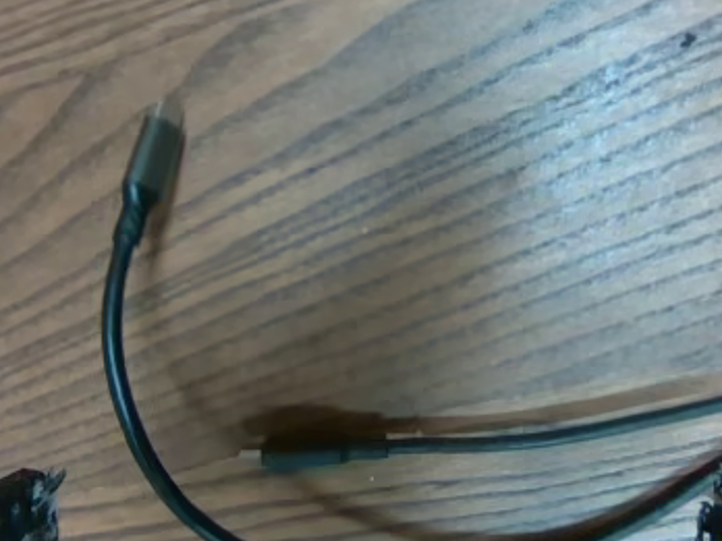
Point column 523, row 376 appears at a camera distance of 7.2 inches.
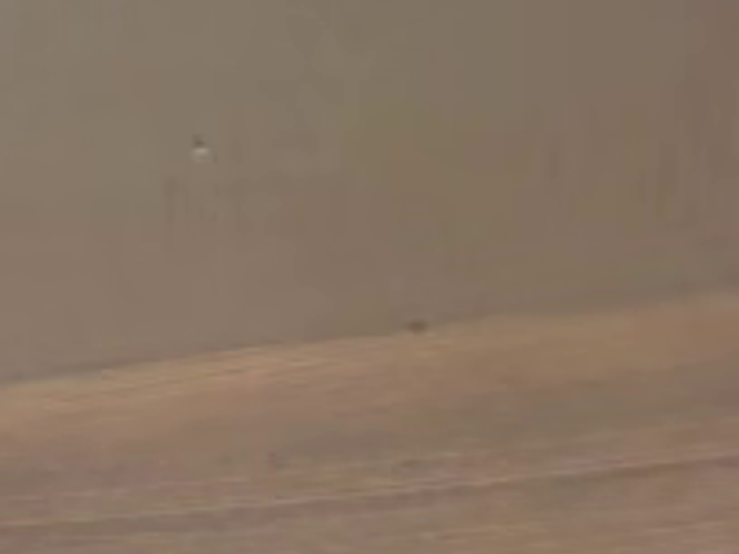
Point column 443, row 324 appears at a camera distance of 25.3 inches.
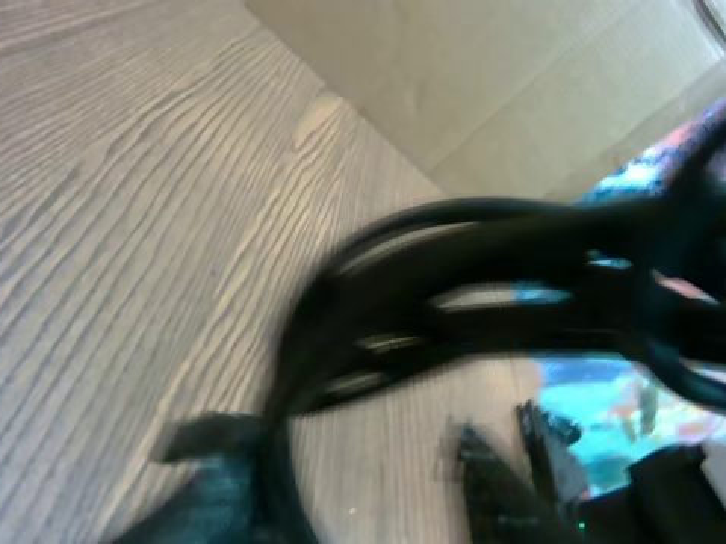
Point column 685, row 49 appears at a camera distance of 27.5 inches.
